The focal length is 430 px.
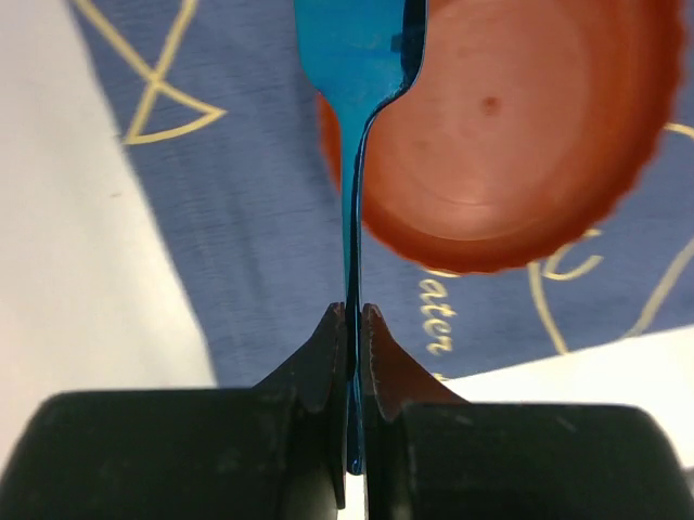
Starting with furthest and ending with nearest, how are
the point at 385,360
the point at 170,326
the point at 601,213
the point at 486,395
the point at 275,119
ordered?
the point at 486,395 > the point at 170,326 > the point at 601,213 > the point at 275,119 > the point at 385,360

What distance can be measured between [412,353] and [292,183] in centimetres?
13.3

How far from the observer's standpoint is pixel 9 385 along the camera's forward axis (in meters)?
0.263

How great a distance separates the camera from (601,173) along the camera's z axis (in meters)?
0.231

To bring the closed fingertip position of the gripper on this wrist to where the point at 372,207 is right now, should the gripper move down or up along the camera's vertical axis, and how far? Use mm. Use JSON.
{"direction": "up", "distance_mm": 48}

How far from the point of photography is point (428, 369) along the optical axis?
0.916 ft

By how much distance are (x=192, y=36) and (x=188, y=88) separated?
0.075 feet

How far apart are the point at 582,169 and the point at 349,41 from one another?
176mm

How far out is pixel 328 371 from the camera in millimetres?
88

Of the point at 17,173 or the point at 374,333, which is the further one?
the point at 17,173

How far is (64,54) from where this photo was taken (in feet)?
0.633

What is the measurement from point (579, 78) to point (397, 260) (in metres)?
0.133

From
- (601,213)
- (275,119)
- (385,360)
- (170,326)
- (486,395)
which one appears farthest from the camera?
(486,395)

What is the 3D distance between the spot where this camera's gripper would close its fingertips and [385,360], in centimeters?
5.6

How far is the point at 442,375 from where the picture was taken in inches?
11.14

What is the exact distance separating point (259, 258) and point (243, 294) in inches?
0.99

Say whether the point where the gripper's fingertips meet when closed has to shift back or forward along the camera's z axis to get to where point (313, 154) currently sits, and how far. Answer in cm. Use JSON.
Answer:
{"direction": "forward", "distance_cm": 6.8}

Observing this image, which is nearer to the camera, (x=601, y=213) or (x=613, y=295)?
(x=601, y=213)

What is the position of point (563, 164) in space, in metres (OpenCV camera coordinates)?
(0.115, -0.053, 0.230)

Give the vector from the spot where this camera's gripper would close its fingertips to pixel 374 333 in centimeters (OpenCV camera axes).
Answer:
(0.5, 0.0, -3.6)

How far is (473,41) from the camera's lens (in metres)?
0.201

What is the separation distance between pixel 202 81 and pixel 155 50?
0.024 meters

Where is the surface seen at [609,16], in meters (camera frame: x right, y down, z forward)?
(0.123, -0.117, 0.201)

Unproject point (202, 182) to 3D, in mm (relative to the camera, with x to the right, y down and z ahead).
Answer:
(-78, -41, 220)

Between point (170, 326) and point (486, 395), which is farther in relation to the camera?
point (486, 395)

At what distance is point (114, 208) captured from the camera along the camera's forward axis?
8.80 inches

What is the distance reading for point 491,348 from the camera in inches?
10.98
